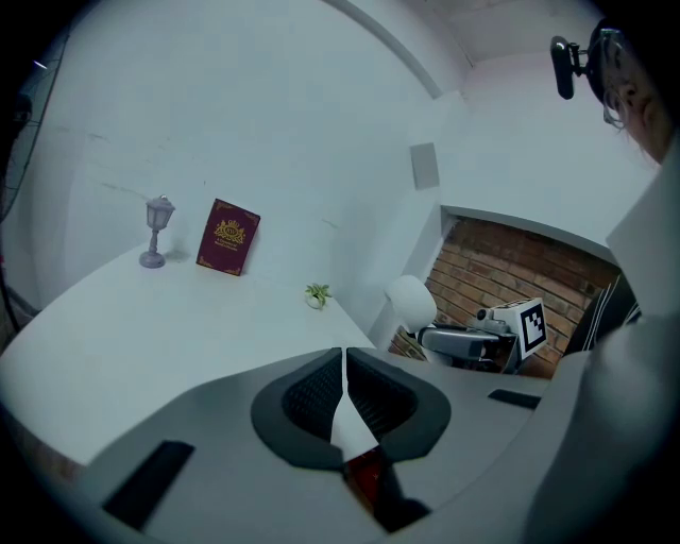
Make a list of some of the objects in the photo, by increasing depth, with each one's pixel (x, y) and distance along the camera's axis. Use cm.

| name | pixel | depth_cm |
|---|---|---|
| dark red book | [230, 231] | 44.6 |
| small green potted plant | [317, 294] | 55.1 |

